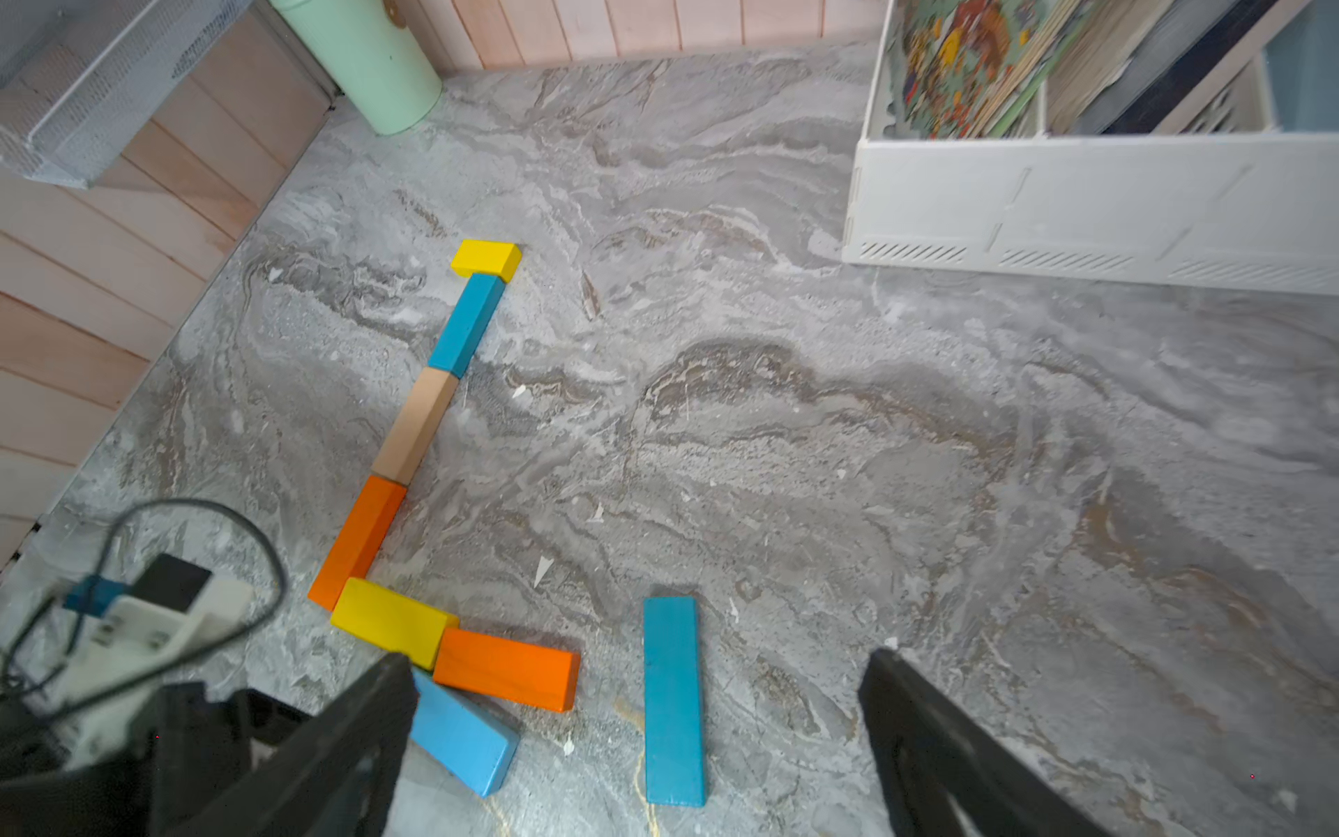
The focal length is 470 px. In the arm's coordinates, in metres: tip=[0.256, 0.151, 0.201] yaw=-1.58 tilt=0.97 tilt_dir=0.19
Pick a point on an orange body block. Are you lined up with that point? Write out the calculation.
Orange body block: pixel (523, 672)
Going straight down, the gripper lands at: (742, 676)
Offset right in the image ≈ -0.126 m
Offset up in the image ≈ 0.001 m
Image right, in the arm's axes = (cos(yaw), sin(yaw)) = (cos(-1.58), sin(-1.58)) = (-0.009, -1.000)
Image up, in the arm's axes = (-sin(yaw), cos(yaw)) = (1.000, -0.009)
Move = offset right · image right + offset up · image up = -0.126 · (-0.009, -1.000) + 0.001 · (1.000, -0.009) = (0.002, 0.126) m
Goal = tip + move = (0.256, 0.151) + (0.002, 0.126) = (0.258, 0.277) m
Distance to move = √(0.002² + 0.126²) = 0.126 m
Lined up (within 0.02 m)? 0.126 ≥ 0.02, so no
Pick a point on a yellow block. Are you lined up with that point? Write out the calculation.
Yellow block: pixel (383, 617)
Going straight down, the gripper lands at: (742, 676)
Offset right in the image ≈ -0.232 m
Offset up in the image ≈ 0.031 m
Image right, in the arm's axes = (cos(yaw), sin(yaw)) = (cos(-1.58), sin(-1.58)) = (-0.009, -1.000)
Image up, in the arm's axes = (-sin(yaw), cos(yaw)) = (1.000, -0.009)
Move = offset right · image right + offset up · image up = -0.232 · (-0.009, -1.000) + 0.031 · (1.000, -0.009) = (0.033, 0.232) m
Goal = tip + move = (0.256, 0.151) + (0.033, 0.232) = (0.289, 0.383) m
Distance to move = √(0.033² + 0.232²) = 0.234 m
Lined up (within 0.02 m)? 0.234 ≥ 0.02, so no
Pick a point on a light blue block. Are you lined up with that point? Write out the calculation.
Light blue block: pixel (676, 771)
Going straight down, the gripper lands at: (742, 676)
Offset right in the image ≈ -0.035 m
Offset up in the image ≈ -0.039 m
Image right, in the arm's axes = (cos(yaw), sin(yaw)) = (cos(-1.58), sin(-1.58)) = (-0.009, -1.000)
Image up, in the arm's axes = (-sin(yaw), cos(yaw)) = (1.000, -0.009)
Move = offset right · image right + offset up · image up = -0.035 · (-0.009, -1.000) + (-0.039) · (1.000, -0.009) = (-0.039, 0.035) m
Goal = tip + move = (0.256, 0.151) + (-0.039, 0.035) = (0.217, 0.186) m
Distance to move = √((-0.039)² + 0.035²) = 0.052 m
Lined up (within 0.02 m)? 0.052 ≥ 0.02, so no
